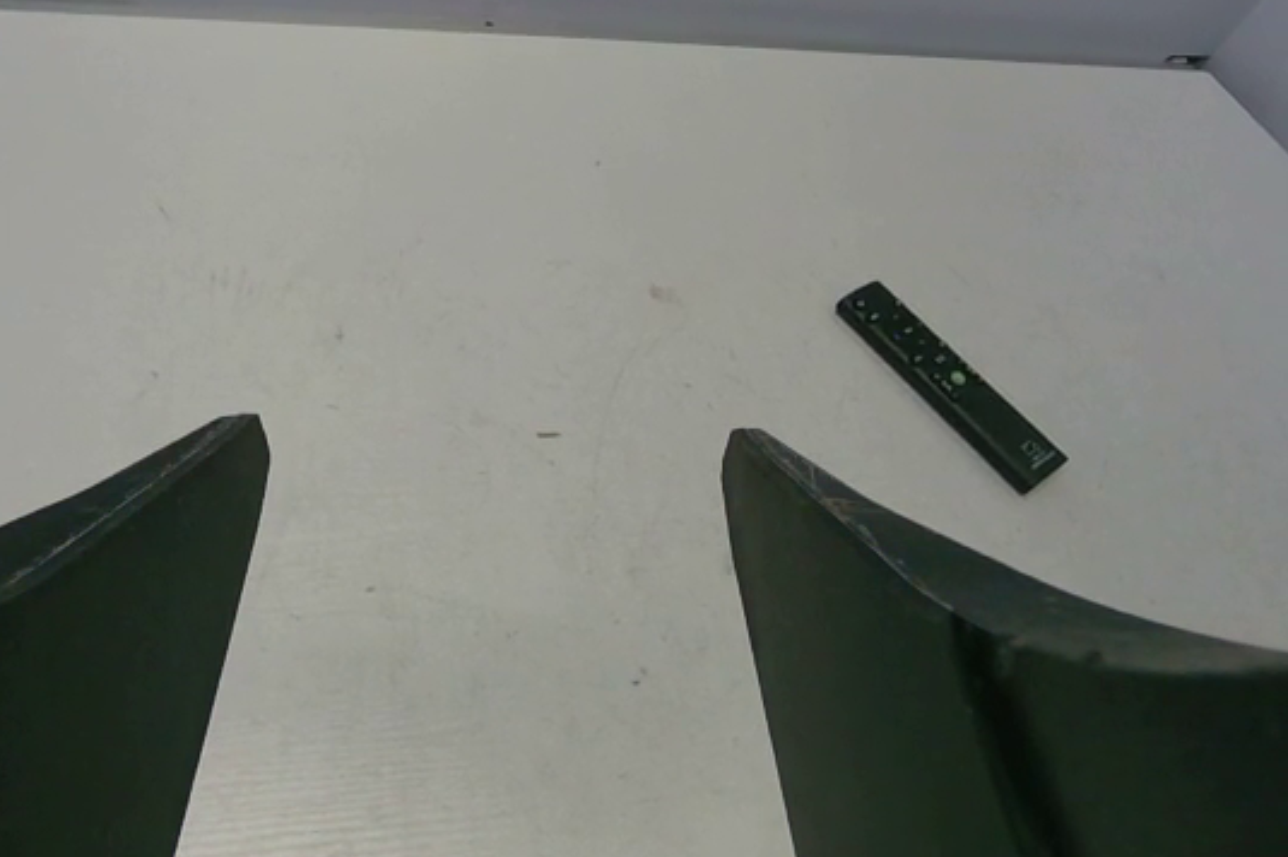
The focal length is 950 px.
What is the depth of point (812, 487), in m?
0.11
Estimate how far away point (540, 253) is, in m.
0.57
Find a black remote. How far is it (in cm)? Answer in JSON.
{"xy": [930, 367], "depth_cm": 55.1}
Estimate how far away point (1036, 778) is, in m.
0.06
